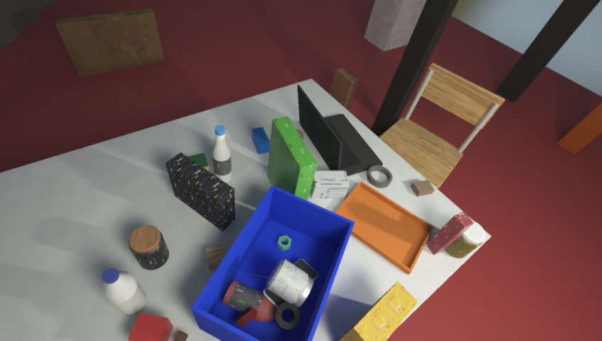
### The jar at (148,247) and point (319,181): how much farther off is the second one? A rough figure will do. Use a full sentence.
The extra depth of point (319,181) over the jar at (148,247) is 279 millimetres.

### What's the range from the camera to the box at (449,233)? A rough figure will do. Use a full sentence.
From the lens, the box at (449,233) is about 925 millimetres away.

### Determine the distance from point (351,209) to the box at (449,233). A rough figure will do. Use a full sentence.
As the crow flies, point (351,209) to the box at (449,233) is 317 millimetres.

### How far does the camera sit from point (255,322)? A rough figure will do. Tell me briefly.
Point (255,322) lies at roughly 798 millimetres from the camera.

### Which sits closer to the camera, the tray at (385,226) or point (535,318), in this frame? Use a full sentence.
In the comparison between the tray at (385,226) and point (535,318), the closer to the camera is the tray at (385,226).

